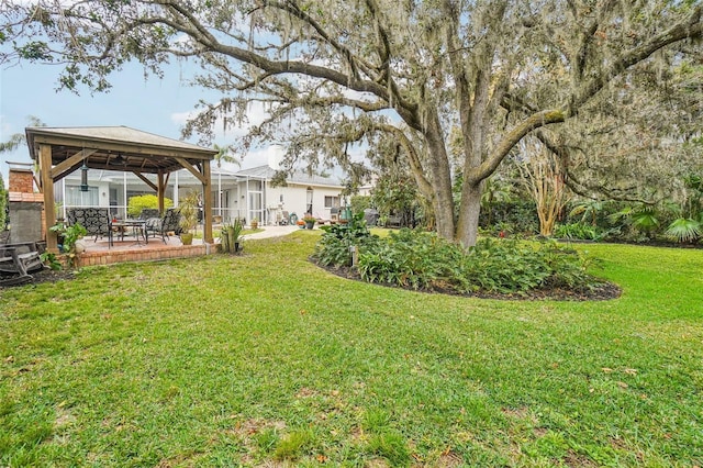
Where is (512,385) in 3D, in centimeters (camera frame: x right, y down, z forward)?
(122, 114, 250)

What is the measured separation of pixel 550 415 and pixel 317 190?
20787 millimetres

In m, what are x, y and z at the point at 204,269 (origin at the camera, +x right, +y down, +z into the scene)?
(-2.85, 0.69, 6.42)

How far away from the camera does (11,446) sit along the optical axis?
183 cm

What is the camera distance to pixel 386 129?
828 centimetres

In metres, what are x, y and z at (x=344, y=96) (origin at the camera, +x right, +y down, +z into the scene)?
(-0.17, -3.30, 7.89)

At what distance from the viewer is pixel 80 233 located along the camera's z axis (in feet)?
20.6

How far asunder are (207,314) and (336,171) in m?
7.55

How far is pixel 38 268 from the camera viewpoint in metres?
5.88

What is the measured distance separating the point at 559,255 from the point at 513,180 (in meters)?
8.43

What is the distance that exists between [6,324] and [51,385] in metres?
1.85

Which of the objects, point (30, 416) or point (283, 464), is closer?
point (283, 464)

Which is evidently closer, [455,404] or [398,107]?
[455,404]

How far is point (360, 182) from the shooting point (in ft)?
34.4

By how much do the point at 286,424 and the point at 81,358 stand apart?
2.09 m

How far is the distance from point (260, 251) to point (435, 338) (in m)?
6.52

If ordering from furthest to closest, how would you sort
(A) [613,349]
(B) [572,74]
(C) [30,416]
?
(B) [572,74]
(A) [613,349]
(C) [30,416]

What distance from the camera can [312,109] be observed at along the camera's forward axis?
25.2 feet

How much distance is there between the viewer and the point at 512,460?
1.79m

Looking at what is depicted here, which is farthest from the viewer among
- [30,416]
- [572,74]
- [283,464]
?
[572,74]

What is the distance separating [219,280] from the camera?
5578 mm

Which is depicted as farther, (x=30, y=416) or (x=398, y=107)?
(x=398, y=107)

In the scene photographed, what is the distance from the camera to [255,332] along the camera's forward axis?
341 cm
